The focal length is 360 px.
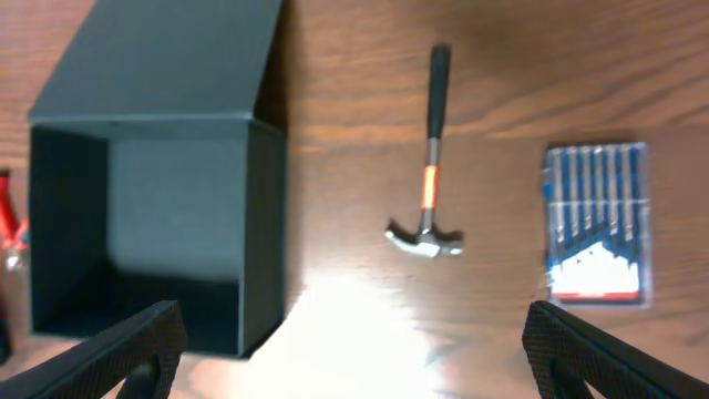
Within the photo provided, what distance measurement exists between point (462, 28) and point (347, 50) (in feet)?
0.341

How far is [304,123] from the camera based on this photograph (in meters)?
0.340

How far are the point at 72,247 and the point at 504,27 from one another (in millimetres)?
441

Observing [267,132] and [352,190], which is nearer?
[267,132]

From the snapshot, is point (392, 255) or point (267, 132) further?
point (392, 255)

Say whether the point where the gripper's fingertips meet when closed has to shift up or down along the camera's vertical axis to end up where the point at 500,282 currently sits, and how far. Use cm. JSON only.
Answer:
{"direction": "down", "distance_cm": 3.8}

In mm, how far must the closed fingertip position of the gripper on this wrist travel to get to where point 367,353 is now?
262

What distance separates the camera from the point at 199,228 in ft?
1.175

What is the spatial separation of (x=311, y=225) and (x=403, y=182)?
9.5 centimetres

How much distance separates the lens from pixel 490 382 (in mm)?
315

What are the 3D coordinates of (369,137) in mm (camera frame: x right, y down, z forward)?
(17, -55, 330)

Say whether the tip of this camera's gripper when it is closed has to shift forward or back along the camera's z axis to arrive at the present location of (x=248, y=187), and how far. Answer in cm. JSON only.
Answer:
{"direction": "forward", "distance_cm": 17.6}

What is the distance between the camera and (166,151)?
363mm

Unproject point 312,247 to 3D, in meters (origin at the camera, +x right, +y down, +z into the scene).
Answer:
(-0.036, 0.047, 0.340)

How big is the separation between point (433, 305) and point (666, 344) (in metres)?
0.187

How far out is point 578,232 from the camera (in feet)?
0.962

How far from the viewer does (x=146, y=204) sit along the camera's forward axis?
14.47 inches

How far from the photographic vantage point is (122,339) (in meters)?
0.070

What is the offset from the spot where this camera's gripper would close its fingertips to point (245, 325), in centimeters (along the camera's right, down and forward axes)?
(-8.0, 6.1, 17.6)

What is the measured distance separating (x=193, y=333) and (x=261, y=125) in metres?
0.193

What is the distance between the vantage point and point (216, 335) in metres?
0.309

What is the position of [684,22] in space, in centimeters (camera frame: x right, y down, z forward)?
(26.7, -14.1, 28.7)

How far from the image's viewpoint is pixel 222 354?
0.891 ft

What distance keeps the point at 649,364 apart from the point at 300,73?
1.079 feet
